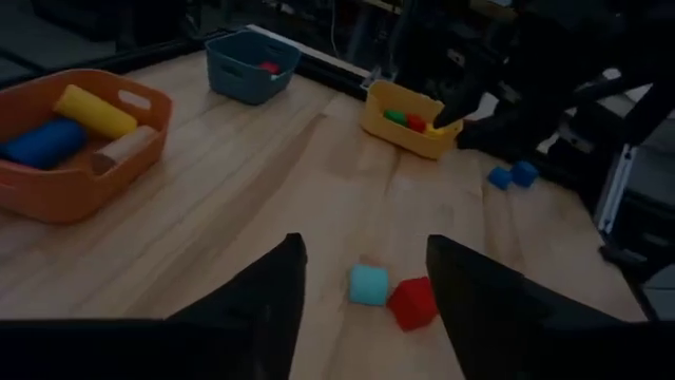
Imagine a barrier running down the right edge of the frame. Which would be nearer to it sideways, the yellow cylinder at (80, 106) or the red cube at (411, 304)?
a: the red cube b: the yellow cylinder
Answer: a
If a tool sweeps the red cube at (411, 304) rightward in the camera image, does the red cube at (411, 304) get closer to the yellow cylinder at (80, 106)?
a: yes b: no
Answer: b
